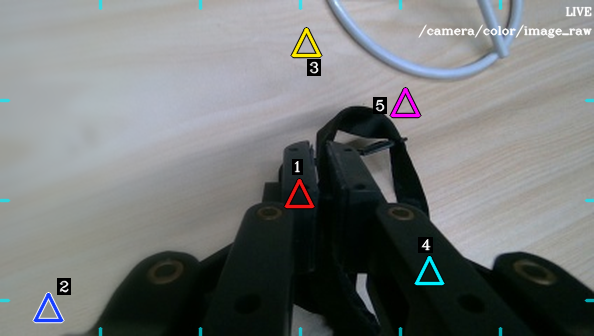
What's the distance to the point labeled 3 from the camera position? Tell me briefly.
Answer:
Depth: 16.3 centimetres.
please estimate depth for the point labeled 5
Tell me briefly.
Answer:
About 17.0 centimetres.
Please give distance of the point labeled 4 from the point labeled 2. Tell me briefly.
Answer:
Around 14.5 centimetres.
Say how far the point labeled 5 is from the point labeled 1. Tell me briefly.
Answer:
approx 11.3 centimetres
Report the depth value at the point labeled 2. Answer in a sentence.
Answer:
The depth is 12.1 centimetres.
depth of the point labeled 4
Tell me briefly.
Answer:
Maybe 5.6 centimetres.
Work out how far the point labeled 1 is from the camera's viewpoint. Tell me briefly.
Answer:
Depth: 8.5 centimetres.
